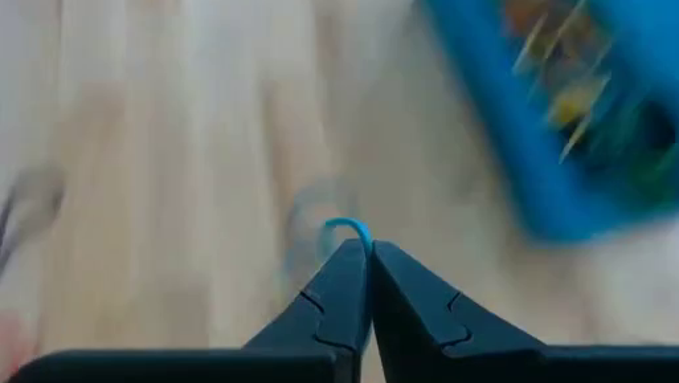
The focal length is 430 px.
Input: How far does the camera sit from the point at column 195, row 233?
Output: 25.7 cm
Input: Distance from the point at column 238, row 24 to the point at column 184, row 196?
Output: 14.2 cm
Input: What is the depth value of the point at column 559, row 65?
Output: 31.5 cm
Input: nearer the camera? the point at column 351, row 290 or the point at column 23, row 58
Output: the point at column 351, row 290
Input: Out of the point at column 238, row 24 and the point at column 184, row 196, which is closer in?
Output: the point at column 184, row 196
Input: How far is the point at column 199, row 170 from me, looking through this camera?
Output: 27.3 cm
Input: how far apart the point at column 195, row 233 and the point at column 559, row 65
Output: 27.9 cm
